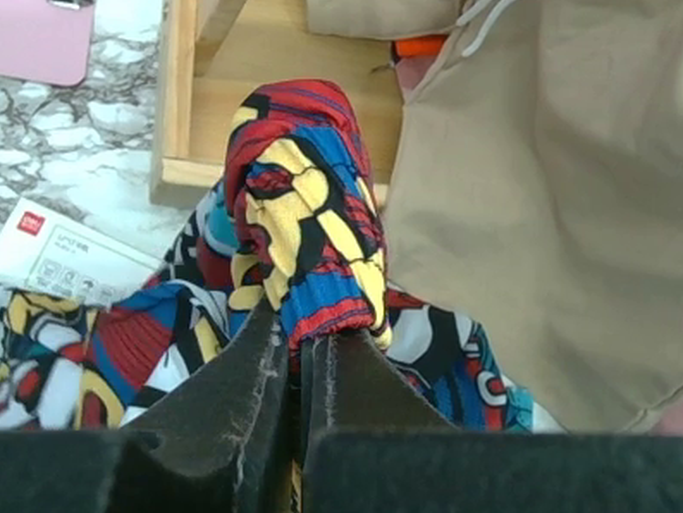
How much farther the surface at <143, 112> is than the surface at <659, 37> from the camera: 120 millimeters.
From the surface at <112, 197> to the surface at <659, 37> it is 351 millimeters.
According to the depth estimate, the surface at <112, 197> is 497 millimeters from the camera.
